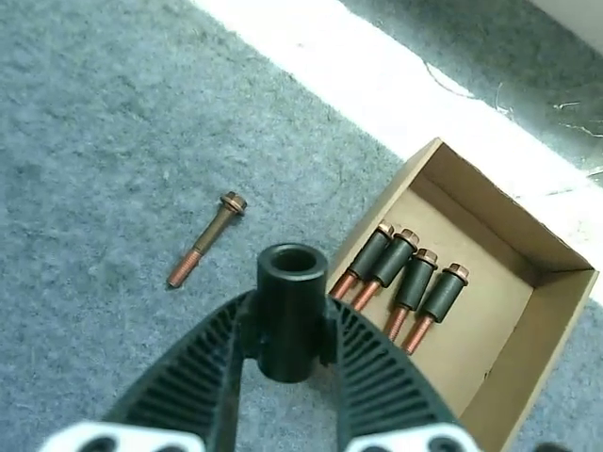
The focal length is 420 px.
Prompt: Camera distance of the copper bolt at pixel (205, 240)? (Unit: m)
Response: 0.290 m

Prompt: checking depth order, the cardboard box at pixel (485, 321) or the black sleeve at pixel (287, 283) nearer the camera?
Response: the black sleeve

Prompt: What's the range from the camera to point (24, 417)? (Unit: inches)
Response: 10.1 in

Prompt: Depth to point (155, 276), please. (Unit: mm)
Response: 287 mm

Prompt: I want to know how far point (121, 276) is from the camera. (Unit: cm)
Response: 28.2 cm

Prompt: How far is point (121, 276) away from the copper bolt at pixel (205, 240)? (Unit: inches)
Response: 2.3 in

